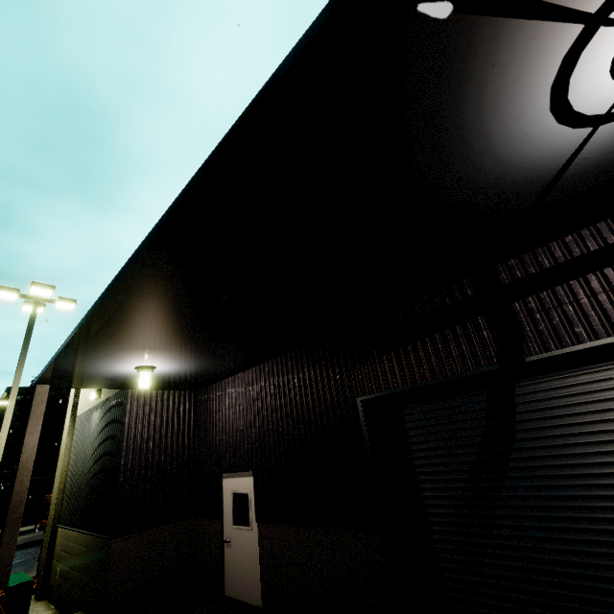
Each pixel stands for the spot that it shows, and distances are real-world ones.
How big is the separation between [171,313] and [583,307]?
538cm

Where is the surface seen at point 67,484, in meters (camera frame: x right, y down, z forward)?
(-8.22, 6.11, 10.54)

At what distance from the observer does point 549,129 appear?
2412 millimetres

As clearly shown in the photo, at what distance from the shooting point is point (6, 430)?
10.2 metres

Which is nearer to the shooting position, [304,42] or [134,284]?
[304,42]

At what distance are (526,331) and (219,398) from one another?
24.7 ft

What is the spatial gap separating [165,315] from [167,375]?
371cm

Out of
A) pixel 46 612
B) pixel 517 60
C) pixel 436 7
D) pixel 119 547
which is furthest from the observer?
pixel 46 612

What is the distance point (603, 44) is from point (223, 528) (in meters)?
9.89

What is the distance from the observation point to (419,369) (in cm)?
493

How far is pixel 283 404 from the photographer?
22.7 feet

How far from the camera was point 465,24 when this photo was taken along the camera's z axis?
1.71 metres

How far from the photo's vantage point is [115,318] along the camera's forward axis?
4418 mm

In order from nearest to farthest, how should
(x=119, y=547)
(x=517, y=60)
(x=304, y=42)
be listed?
(x=304, y=42) → (x=517, y=60) → (x=119, y=547)

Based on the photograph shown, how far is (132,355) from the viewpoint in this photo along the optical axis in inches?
233

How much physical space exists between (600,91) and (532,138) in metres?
0.43

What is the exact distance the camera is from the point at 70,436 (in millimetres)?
11375

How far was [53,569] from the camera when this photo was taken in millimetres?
9648

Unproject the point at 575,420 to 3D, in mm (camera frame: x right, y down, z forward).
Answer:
(3281, 1391, 3756)

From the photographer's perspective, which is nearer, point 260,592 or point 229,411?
point 260,592

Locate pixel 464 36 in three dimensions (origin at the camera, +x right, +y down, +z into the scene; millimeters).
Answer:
(905, -1548, 1760)

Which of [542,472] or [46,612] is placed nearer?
[542,472]

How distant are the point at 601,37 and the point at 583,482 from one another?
14.2 feet
